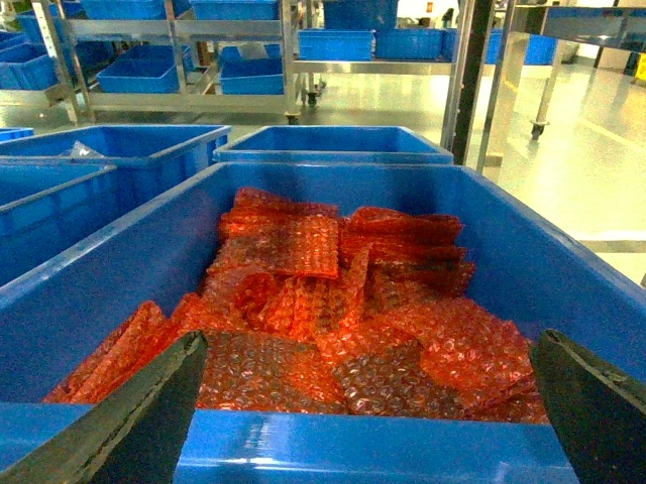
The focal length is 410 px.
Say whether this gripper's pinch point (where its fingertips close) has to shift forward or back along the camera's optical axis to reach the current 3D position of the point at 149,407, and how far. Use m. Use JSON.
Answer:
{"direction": "back", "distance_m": 0.028}

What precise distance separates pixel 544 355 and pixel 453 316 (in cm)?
21.7

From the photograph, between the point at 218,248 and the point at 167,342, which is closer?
the point at 167,342

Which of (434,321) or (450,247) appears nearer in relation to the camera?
(434,321)

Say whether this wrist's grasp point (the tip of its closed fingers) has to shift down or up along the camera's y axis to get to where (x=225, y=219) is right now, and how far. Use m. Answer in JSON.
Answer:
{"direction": "up", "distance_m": 0.063}

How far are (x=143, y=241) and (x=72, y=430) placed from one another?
0.294 metres

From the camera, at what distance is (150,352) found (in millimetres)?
259

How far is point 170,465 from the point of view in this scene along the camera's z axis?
0.084m

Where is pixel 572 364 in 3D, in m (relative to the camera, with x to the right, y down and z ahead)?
(0.053, 0.025, 0.087)

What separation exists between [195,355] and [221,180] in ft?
1.524

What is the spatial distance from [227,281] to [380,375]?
0.183m

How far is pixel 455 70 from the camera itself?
0.771m

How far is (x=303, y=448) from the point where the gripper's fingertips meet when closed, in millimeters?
48

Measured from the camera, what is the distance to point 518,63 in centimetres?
76.9

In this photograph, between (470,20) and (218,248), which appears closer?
(218,248)

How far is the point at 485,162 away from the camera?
81.8cm

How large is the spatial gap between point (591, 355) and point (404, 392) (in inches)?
6.81

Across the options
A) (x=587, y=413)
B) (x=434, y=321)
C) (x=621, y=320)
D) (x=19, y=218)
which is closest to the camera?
(x=587, y=413)

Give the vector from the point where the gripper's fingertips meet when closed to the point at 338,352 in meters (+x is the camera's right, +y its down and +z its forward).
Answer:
(-0.002, 0.050, 0.190)

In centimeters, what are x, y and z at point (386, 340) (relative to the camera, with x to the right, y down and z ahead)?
(4.2, 6.6, 29.6)

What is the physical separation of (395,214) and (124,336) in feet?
1.046

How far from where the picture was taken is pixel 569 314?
10.22 inches

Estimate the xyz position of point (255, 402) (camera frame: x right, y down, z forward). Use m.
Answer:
(-0.042, 0.087, 0.231)

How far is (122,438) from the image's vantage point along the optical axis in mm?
66

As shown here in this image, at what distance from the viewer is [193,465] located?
122 mm

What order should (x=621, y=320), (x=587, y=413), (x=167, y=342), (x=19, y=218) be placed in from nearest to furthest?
(x=587, y=413) < (x=621, y=320) < (x=167, y=342) < (x=19, y=218)

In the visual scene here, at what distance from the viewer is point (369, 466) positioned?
0.120m
